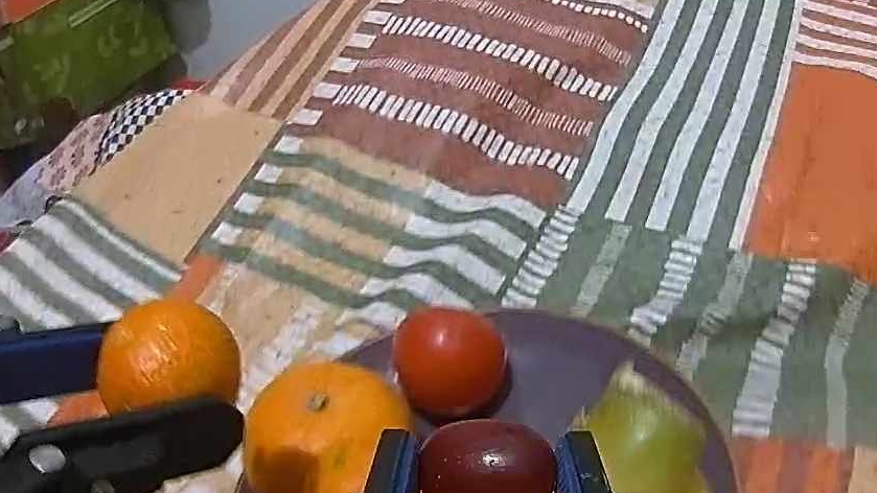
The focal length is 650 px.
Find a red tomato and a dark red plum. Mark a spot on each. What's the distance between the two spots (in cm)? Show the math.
Red tomato: at (448, 360), depth ≈ 25.4 cm
Dark red plum: at (487, 469), depth ≈ 11.7 cm
Offset across the image ≈ 1.5 cm
Depth offset = 25.4 − 11.7 = 13.7 cm
Total distance = √(offset across the image² + depth offset²) = √(1.5² + 13.7²) = 13.8 cm
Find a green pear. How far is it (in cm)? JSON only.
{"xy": [646, 441], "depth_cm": 16.2}
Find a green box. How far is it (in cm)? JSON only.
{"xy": [66, 54], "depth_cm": 114.2}
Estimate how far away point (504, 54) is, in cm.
41.2
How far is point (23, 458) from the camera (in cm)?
9.6
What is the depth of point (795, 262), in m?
0.30
